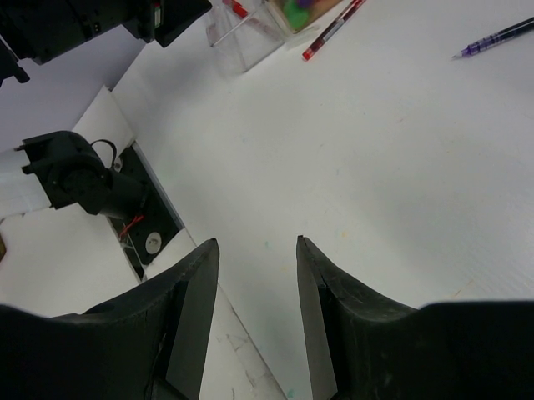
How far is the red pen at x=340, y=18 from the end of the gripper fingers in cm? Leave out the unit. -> 32.5
